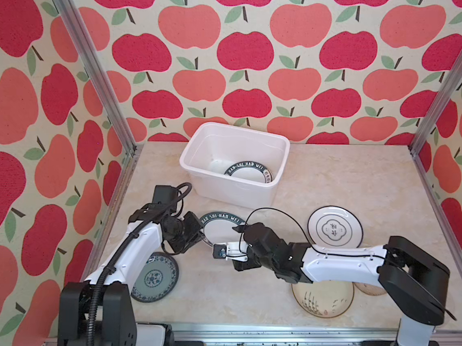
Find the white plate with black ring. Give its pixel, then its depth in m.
(329, 226), 0.993 m
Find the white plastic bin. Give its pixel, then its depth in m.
(208, 149), 1.087 m
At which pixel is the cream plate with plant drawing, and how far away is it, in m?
(323, 300), 0.838 m
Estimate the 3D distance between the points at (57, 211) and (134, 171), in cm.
36.2
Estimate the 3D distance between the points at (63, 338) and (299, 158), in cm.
95.5
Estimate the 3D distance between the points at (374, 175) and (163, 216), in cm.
83.0
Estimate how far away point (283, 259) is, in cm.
68.0
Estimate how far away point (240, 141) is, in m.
1.077
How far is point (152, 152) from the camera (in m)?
1.228
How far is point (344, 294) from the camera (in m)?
0.839
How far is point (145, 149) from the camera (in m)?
1.242
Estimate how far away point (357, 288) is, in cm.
85.3
